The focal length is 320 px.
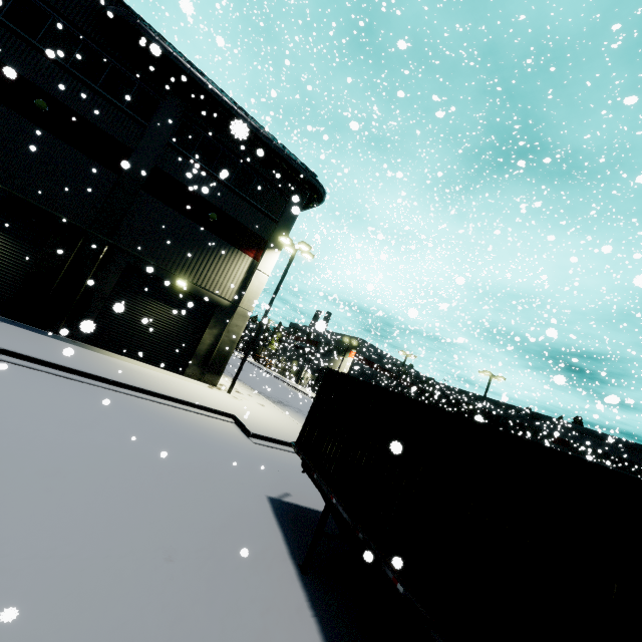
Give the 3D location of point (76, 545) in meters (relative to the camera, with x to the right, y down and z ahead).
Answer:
(-3.25, 2.99, 4.28)

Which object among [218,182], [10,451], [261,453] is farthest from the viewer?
[218,182]

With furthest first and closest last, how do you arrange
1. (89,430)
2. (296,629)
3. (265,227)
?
(265,227)
(89,430)
(296,629)

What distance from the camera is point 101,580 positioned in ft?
12.9

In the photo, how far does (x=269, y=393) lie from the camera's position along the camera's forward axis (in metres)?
29.0

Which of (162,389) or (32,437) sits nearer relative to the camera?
(32,437)

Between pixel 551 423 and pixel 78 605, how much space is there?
56935mm

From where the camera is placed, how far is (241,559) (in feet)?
17.8

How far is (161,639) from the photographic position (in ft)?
11.7

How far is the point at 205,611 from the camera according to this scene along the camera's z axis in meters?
4.14

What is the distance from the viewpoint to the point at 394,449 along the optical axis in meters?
4.52

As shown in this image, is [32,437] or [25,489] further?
[32,437]

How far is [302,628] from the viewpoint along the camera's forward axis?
4539mm

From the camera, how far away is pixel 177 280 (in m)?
17.3

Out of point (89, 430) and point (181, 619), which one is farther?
point (89, 430)

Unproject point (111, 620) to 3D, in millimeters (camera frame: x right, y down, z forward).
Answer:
(-2292, 3281, 3518)

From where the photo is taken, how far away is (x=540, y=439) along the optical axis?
153 feet

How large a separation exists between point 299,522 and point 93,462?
4619 millimetres

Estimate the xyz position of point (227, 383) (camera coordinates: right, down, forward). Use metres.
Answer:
(-6.48, 4.33, 22.17)

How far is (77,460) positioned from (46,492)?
4.03 feet

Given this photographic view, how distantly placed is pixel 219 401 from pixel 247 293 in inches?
270

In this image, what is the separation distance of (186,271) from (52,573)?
15.5m

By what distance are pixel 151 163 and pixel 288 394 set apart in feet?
83.9
